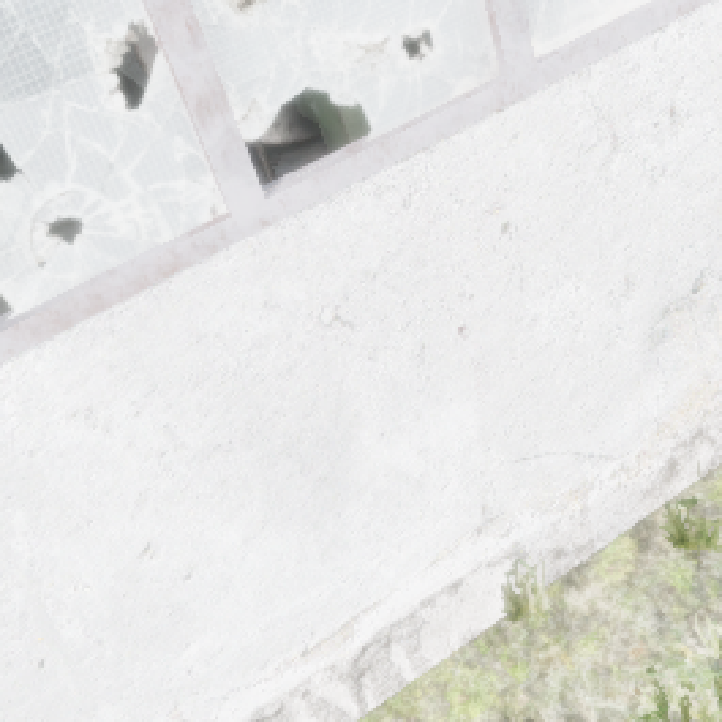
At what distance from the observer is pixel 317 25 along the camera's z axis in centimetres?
975

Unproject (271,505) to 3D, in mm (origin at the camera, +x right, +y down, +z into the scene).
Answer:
(-400, 581, 3941)

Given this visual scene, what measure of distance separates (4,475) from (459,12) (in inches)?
359

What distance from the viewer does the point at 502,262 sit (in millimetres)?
3940

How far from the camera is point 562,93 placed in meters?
3.67

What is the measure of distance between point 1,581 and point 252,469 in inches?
41.0

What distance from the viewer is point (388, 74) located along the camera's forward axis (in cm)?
881

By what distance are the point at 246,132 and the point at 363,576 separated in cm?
683

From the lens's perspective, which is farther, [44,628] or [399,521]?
[399,521]

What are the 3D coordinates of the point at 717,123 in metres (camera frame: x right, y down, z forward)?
(1.73, -1.18, 4.18)

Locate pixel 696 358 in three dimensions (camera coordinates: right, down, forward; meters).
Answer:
(1.80, -0.06, 4.87)

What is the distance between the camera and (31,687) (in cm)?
378

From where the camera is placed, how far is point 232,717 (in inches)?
173

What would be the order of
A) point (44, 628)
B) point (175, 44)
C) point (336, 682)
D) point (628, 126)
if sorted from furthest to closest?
point (336, 682) → point (628, 126) → point (44, 628) → point (175, 44)

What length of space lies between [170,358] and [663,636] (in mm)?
2910

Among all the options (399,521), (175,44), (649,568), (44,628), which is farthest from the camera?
(649,568)

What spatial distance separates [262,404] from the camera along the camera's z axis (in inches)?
145

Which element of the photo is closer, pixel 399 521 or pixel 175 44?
pixel 175 44

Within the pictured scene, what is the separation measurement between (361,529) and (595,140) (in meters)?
2.09

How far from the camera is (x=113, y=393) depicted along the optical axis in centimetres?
333

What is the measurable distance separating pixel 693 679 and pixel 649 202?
2.13 meters

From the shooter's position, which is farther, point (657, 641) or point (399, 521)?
point (657, 641)

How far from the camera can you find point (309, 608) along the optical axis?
432cm
